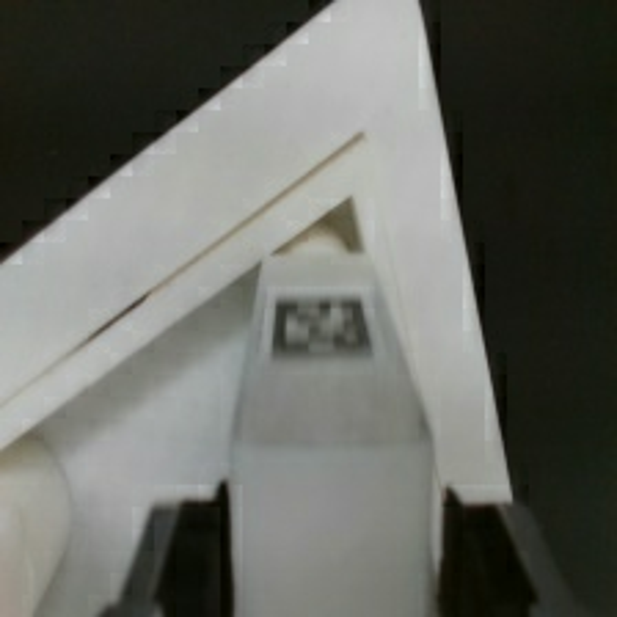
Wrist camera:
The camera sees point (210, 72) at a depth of 14.4 centimeters.
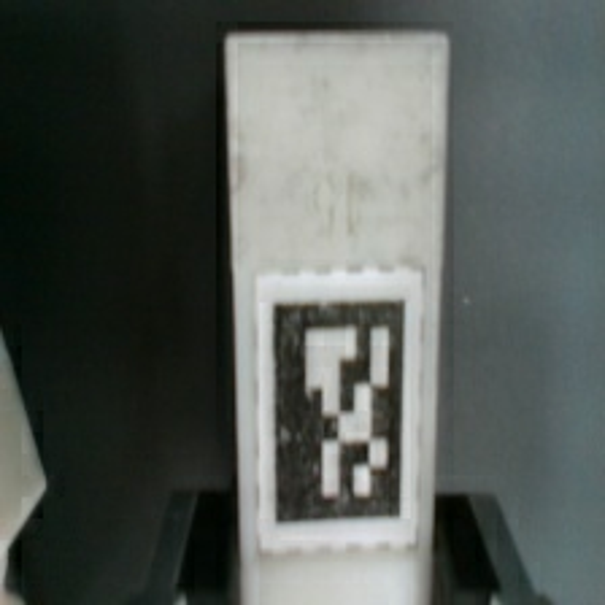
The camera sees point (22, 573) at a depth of 9.9 centimeters.
